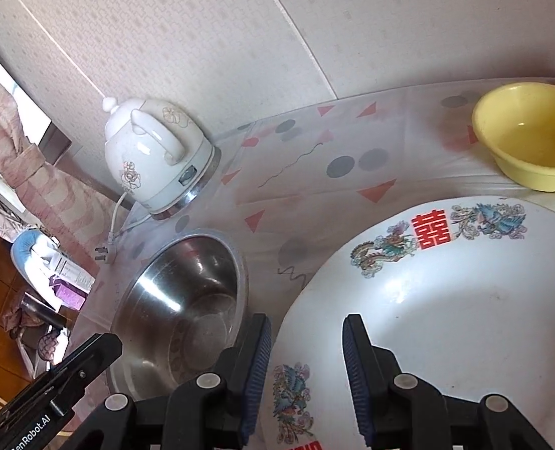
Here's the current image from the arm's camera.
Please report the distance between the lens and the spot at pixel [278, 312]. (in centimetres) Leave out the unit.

23.1

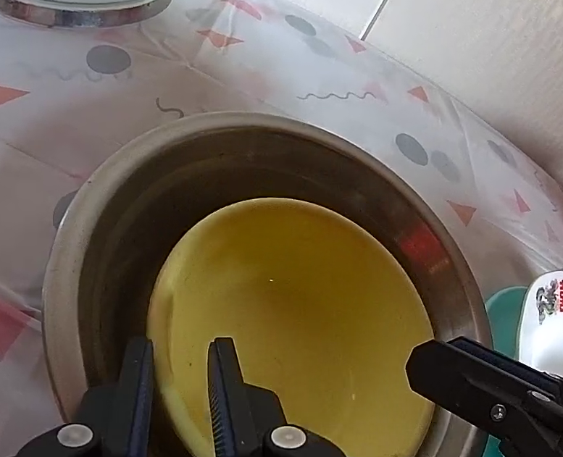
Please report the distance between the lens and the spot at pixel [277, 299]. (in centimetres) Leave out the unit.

18.8

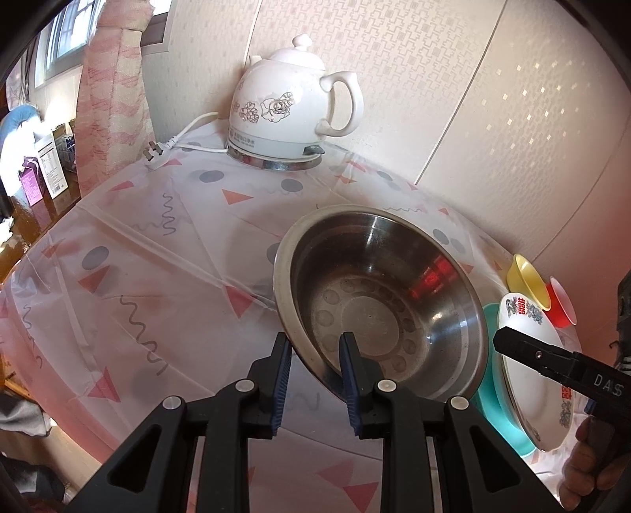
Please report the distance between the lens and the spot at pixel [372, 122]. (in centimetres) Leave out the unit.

35.6

